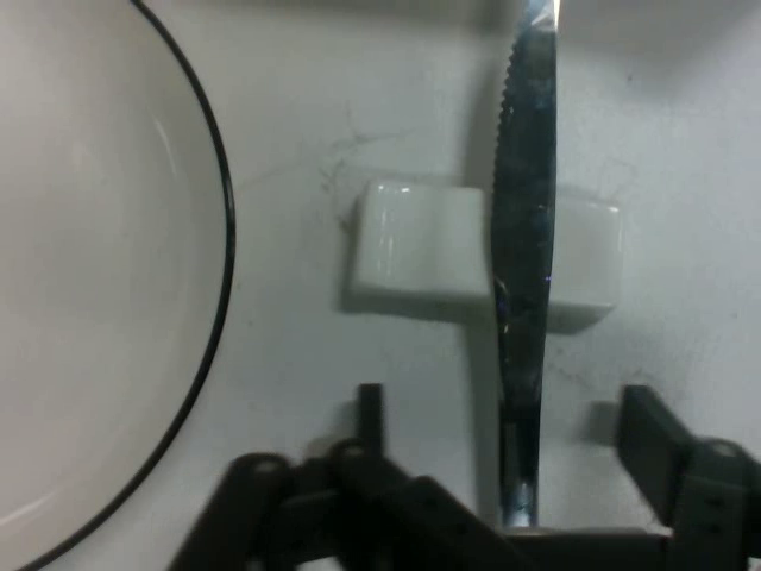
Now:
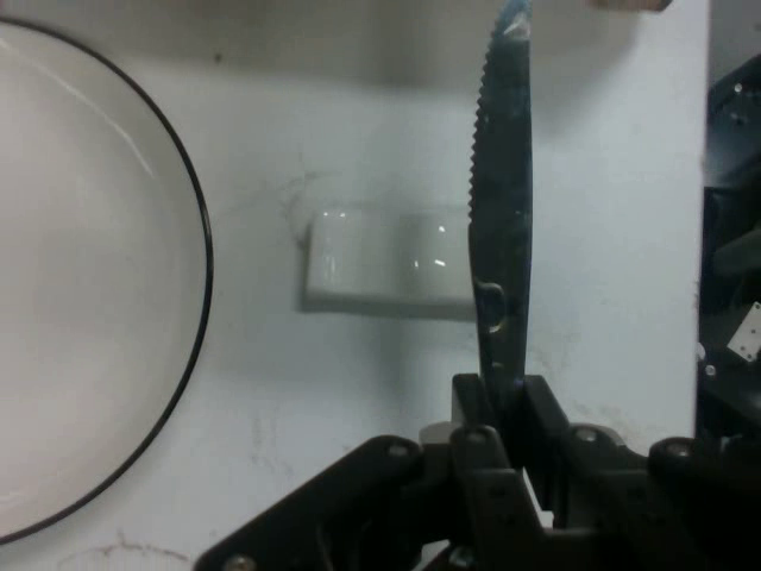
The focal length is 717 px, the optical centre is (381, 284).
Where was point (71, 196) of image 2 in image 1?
[59, 153]
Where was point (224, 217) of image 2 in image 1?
[249, 187]
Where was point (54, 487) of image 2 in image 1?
[20, 525]
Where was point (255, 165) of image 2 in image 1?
[291, 123]
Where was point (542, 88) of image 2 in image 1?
[661, 38]
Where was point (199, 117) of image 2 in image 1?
[222, 59]
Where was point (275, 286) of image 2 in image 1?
[311, 277]
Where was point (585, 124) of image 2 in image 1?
[715, 85]
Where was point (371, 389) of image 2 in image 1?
[429, 415]
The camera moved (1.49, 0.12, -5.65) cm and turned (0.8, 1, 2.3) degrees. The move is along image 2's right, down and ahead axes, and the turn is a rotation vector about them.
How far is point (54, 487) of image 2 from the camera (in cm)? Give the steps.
Same point in image 1: (20, 525)
Lens distortion: small
Without the rotation = (20, 525) rotated by (-0.8, -1, -2.3) degrees = (13, 553)
Shift in y = 553 − 487 = 66 px
Pixels from centre = 553 − 284 = 269 px
Depth = (focal length × move down − pixels from centre × move ahead) ÷ shift = (717 × 0.12 − 269 × (-5.65)) ÷ 66 = (86.04 − (-1519.85)) ÷ 66 = 1605.89 ÷ 66 = 24.3 cm
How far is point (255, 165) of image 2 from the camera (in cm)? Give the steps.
Same point in image 1: (291, 123)
Lens distortion: small
Without the rotation = (291, 123) rotated by (-0.8, -1, -2.3) degrees = (272, 137)
Shift in y = 137 − 165 = -28 px
Pixels from centre = 137 − 284 = -147 px
Depth = (focal length × move down − pixels from centre × move ahead) ÷ shift = (717 × 0.12 − (-147) × (-5.65)) ÷ (-28) = (86.04 − 830.55) ÷ (-28) = -744.51 ÷ (-28) = 26.6 cm
